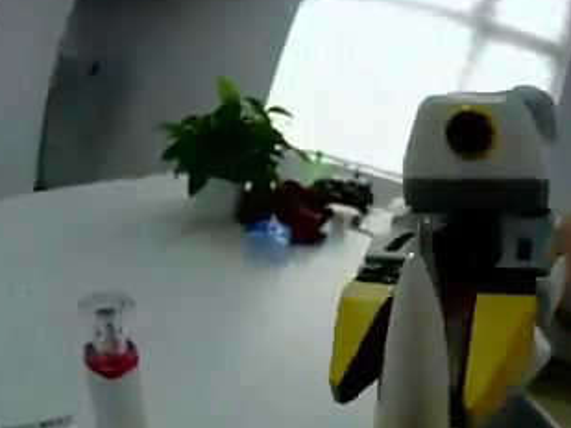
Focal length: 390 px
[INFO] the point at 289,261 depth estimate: 0.9 m.
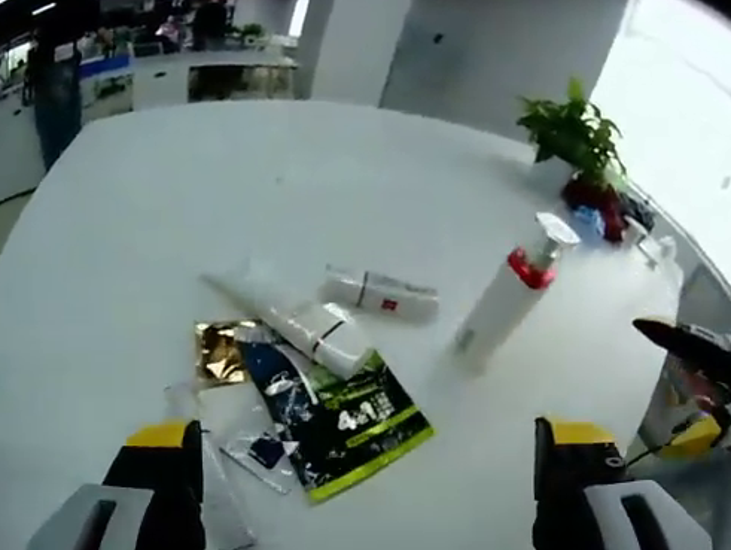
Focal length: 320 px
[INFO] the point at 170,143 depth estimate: 0.5 m.
